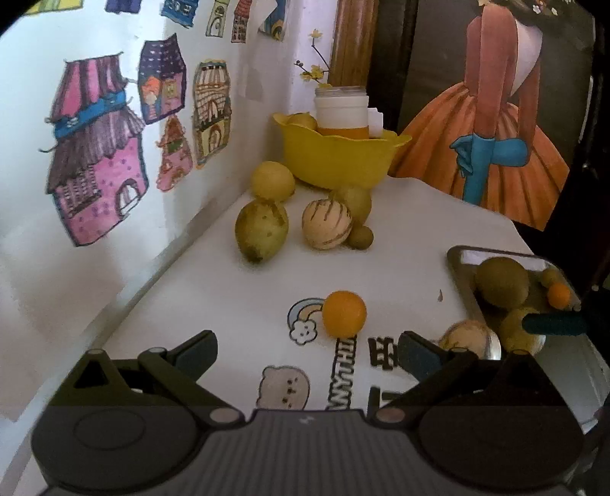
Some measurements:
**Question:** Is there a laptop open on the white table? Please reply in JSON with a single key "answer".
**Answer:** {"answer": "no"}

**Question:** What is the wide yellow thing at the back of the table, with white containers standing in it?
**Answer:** It is a yellow bowl or basin.

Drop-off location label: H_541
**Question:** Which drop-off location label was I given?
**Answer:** The drop-off location label is H_541.

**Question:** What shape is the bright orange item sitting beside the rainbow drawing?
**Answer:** Round, like a ball

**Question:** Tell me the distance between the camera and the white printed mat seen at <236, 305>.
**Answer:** 21.8 centimetres

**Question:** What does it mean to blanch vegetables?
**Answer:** Boil briefly, then cool in ice water

